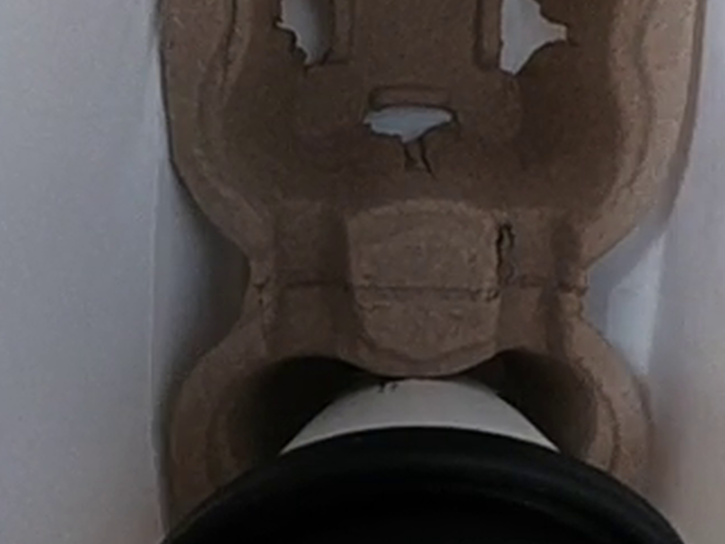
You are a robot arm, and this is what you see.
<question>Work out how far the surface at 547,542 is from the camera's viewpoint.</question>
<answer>81 millimeters.</answer>
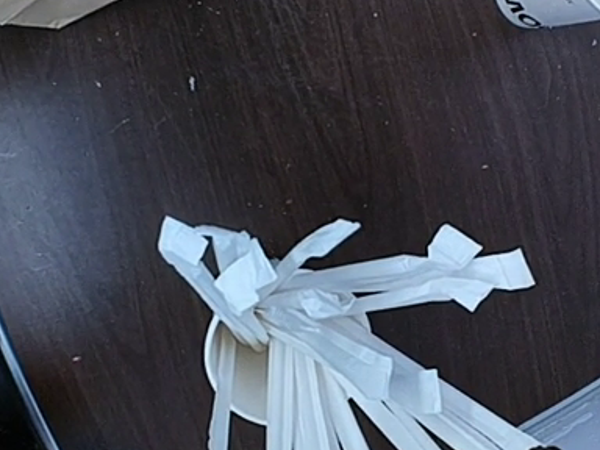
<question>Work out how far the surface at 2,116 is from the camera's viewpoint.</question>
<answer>318 millimeters.</answer>
